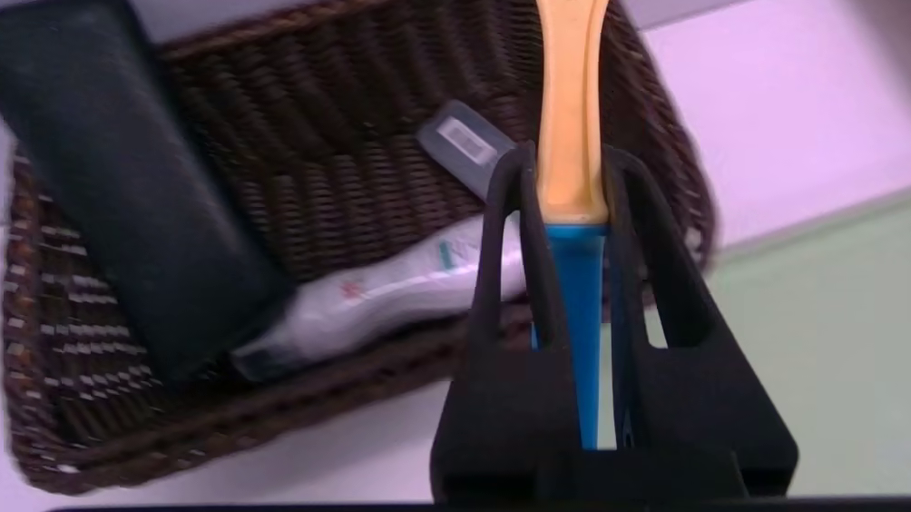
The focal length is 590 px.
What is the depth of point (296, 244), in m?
0.34
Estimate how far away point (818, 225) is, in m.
0.32
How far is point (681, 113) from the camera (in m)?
0.37
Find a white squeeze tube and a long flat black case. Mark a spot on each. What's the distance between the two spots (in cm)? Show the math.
White squeeze tube: pixel (381, 304), depth ~ 27.6 cm
Long flat black case: pixel (117, 177), depth ~ 25.7 cm
Offset in the image plane ~ 12.8 cm
Depth offset = 27.6 - 25.7 = 1.9 cm
Distance = sqrt(offset in the image plane**2 + depth offset**2) = sqrt(12.8**2 + 1.9**2) = 12.9 cm
